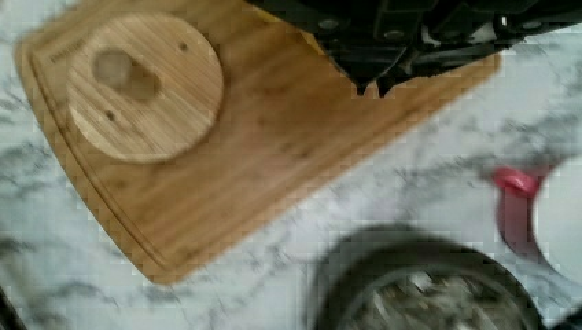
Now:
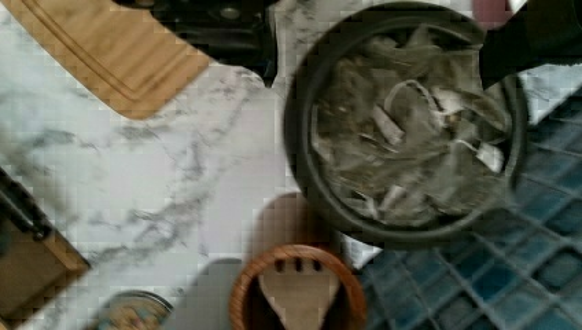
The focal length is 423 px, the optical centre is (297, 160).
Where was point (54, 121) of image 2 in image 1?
[83, 274]
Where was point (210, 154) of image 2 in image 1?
[226, 322]
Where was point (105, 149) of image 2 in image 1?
[125, 306]
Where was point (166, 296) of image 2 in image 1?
out of view
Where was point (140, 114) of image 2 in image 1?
[167, 279]
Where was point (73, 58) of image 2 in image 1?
[116, 223]
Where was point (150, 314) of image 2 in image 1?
out of view
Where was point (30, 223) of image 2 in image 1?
out of view
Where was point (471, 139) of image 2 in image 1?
out of view
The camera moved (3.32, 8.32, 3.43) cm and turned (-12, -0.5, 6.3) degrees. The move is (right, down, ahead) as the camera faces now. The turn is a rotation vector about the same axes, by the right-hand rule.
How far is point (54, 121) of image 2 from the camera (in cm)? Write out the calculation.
In image 1: (83, 274)
Lens distortion: small
Without the rotation = (83, 274) rotated by (12, 0.5, -6.3) degrees = (104, 204)
Disparity in y = 204 − 121 = 83 px
Pixels from centre = 204 − 160 = 44 px
Depth = (focal length × move down − pixels from centre × move ahead) ÷ disparity = (423 × 8.32 − 44 × 3.43) ÷ 83 = (3519.36 − 150.92) ÷ 83 = 3368.44 ÷ 83 = 40.6 cm
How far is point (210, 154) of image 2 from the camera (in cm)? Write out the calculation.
In image 1: (226, 322)
Lens distortion: small
Without the rotation = (226, 322) rotated by (12, 0.5, -6.3) degrees = (246, 233)
Disparity in y = 233 − 154 = 79 px
Pixels from centre = 233 − 160 = 73 px
Depth = (focal length × move down − pixels from centre × move ahead) ÷ disparity = (423 × 8.32 − 73 × 3.43) ÷ 79 = (3519.36 − 250.39) ÷ 79 = 3268.97 ÷ 79 = 41.4 cm
